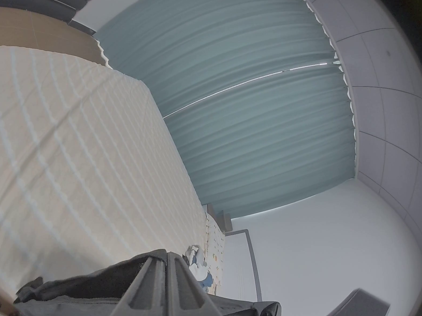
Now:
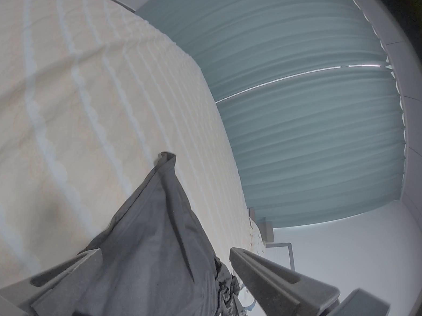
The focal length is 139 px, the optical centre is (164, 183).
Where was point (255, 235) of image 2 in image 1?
[211, 226]
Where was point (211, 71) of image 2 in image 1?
[162, 89]
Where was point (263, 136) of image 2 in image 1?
[209, 141]
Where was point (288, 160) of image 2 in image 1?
[234, 159]
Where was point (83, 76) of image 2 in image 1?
[60, 136]
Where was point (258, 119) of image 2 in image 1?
[203, 127]
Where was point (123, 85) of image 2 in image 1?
[81, 134]
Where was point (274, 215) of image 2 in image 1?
[230, 207]
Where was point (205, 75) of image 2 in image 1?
[157, 92]
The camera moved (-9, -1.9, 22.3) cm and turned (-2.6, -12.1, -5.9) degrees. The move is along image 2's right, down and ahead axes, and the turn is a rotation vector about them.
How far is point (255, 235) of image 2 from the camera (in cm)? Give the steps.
Same point in image 1: (211, 226)
Lens distortion: too large to triangulate
Estimated depth: about 113.8 cm
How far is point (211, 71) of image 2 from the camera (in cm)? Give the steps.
Same point in image 1: (162, 89)
Lens distortion: too large to triangulate
Estimated depth: about 112.1 cm
